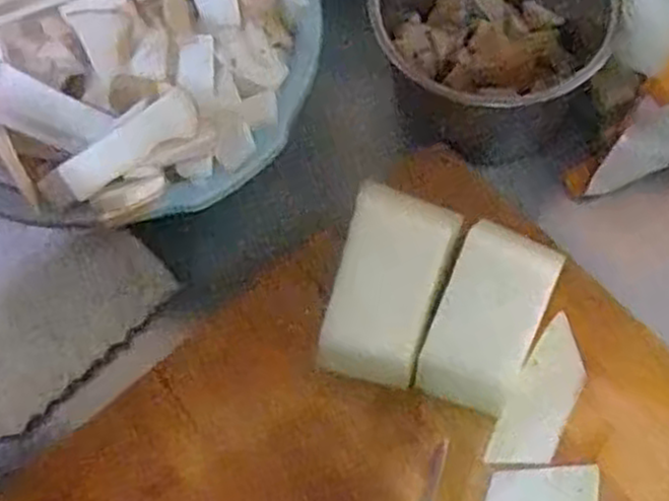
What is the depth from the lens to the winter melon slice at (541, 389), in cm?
37.2
